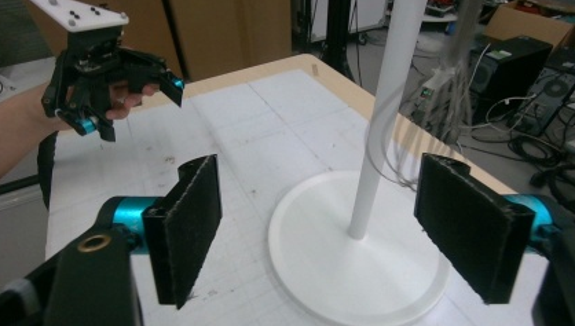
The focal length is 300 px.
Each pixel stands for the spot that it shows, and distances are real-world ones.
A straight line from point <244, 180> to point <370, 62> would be 2110 millimeters long.
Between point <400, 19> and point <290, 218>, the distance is 255 millimeters.
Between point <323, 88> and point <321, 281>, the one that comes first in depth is point <321, 281>.
